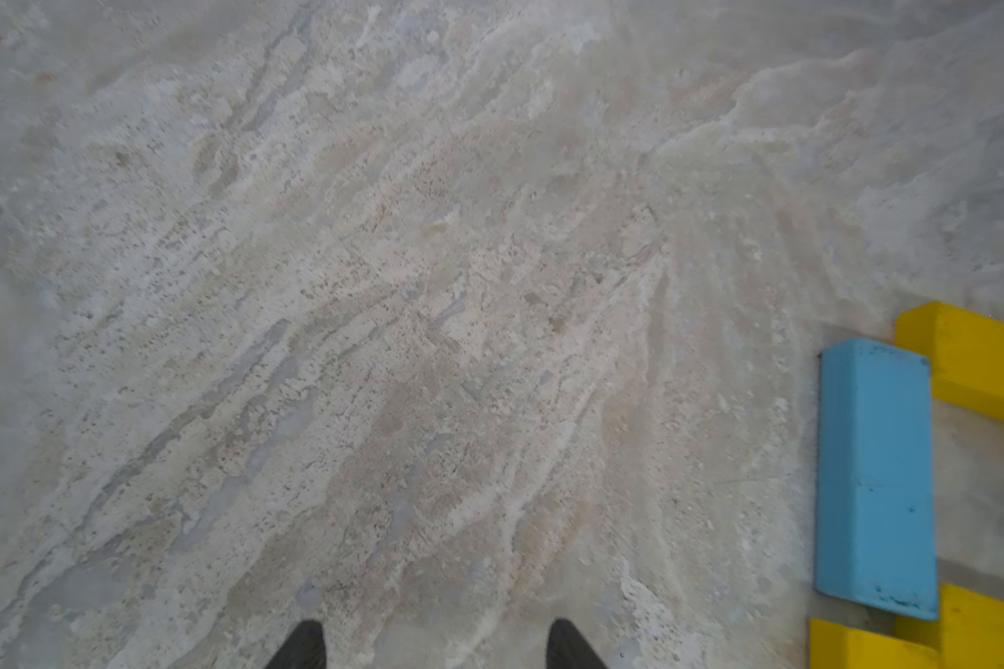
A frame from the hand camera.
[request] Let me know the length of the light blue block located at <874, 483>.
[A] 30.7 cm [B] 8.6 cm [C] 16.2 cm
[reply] [B]
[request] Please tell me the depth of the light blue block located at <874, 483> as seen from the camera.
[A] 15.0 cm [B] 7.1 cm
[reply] [A]
